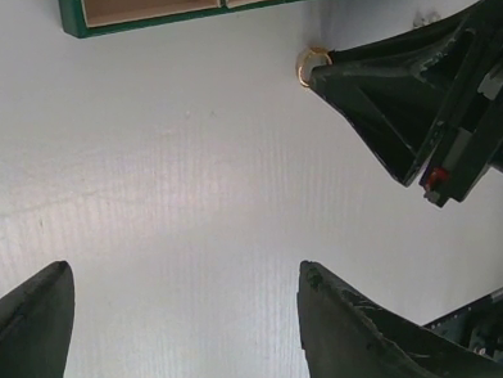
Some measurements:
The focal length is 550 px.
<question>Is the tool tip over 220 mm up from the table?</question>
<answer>no</answer>
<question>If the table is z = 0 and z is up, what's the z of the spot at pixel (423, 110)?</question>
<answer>78 mm</answer>
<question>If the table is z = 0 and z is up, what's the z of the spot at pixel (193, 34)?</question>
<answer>0 mm</answer>
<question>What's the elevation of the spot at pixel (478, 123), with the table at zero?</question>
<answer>115 mm</answer>
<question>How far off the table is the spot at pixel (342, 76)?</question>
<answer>35 mm</answer>
